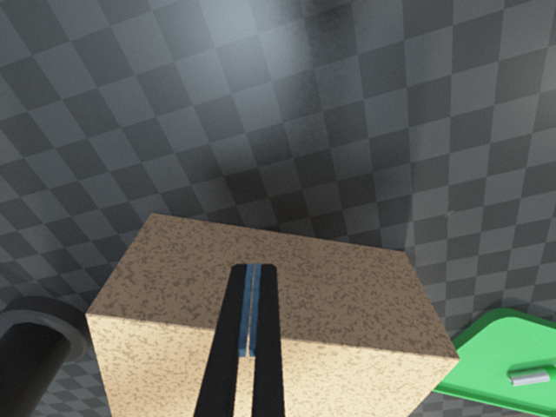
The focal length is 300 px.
point-to-point distance the box near (x=328, y=321)–the tray near (x=503, y=358)	29.8 centimeters.
the tray near (x=503, y=358) camera range	34.3 centimeters.
camera-nearest of the spot at (x=194, y=262) and the battery near (x=532, y=375)	The spot at (x=194, y=262).
